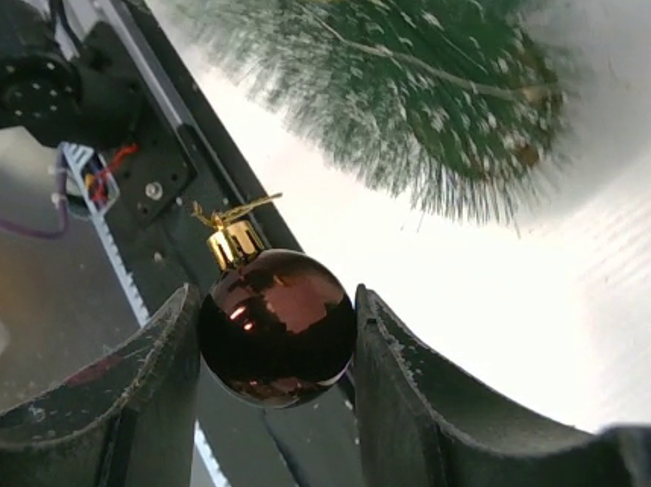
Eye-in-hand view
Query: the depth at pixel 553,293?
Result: Its depth is about 31.4 cm.
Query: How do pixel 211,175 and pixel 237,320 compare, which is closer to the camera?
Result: I'd say pixel 237,320.
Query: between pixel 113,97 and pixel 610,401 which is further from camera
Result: Pixel 113,97 is further away.
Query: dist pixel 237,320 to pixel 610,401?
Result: Approximately 24.0 cm.
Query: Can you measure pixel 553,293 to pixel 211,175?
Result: It comes to 25.3 cm.
